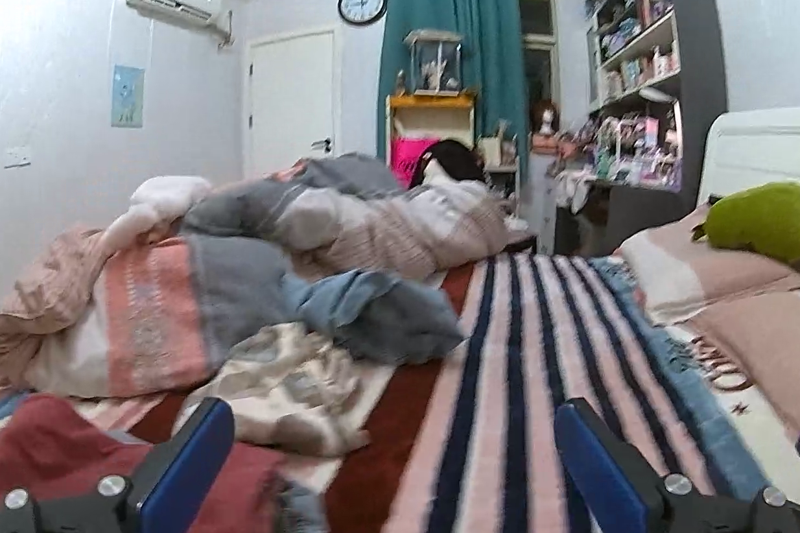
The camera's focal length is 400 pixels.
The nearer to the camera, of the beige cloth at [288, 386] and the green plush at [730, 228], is the beige cloth.
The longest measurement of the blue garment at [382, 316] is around 10.2 in.
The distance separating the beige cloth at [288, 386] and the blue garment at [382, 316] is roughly 8.4 in.
